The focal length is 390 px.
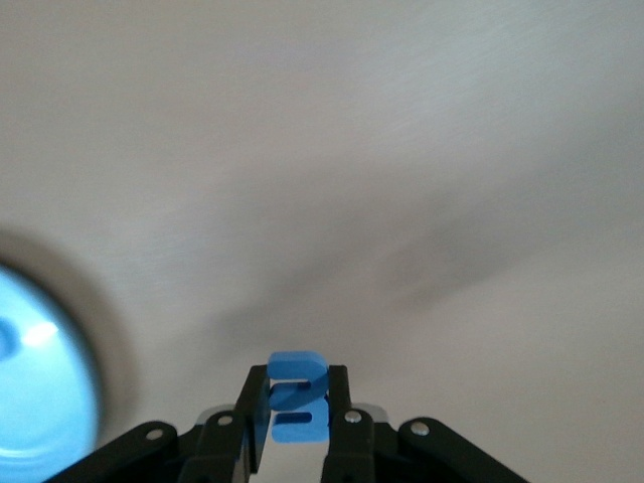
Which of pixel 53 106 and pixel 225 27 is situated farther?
pixel 53 106

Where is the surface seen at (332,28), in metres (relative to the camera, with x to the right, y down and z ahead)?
(0.004, -0.110, 0.198)

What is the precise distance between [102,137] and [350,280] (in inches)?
6.65

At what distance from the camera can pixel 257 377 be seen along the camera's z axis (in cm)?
14.7

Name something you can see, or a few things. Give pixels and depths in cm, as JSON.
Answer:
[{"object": "blue letter", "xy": [297, 397], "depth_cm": 13.9}]

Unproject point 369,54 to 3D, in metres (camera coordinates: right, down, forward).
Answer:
(0.023, -0.096, 0.198)

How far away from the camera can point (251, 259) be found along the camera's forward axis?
234 mm

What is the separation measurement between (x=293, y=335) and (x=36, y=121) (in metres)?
0.201

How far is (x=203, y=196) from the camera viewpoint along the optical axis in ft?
0.748

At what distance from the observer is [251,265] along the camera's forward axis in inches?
9.24

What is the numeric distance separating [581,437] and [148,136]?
31.4 centimetres

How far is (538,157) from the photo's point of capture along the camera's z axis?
0.655 ft

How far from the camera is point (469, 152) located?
0.204 metres

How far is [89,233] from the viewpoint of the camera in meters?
0.245

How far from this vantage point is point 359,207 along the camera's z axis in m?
0.219

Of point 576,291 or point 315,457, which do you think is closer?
point 576,291

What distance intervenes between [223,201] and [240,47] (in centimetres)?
8.4

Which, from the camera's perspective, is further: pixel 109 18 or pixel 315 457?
pixel 315 457
